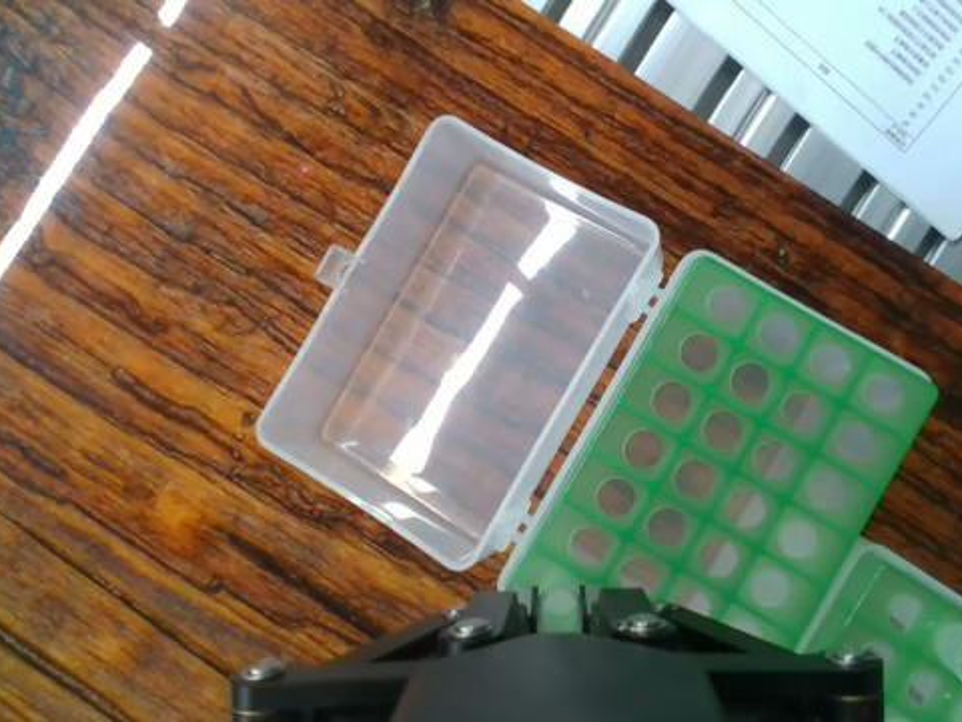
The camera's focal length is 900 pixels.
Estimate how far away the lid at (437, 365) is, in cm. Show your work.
Physical size: about 16.6 cm
Opposite edges: (358, 504), (548, 171)
Apparent size = sqrt((548 - 358)^2 + (504 - 171)^2) = 383 px
Depth = focal length * physical size / apparent size = 900 * 16.6 / 383 = 39.0 cm
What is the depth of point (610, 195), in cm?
40.4
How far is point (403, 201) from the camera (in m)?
0.39
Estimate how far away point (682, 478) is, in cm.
27.2
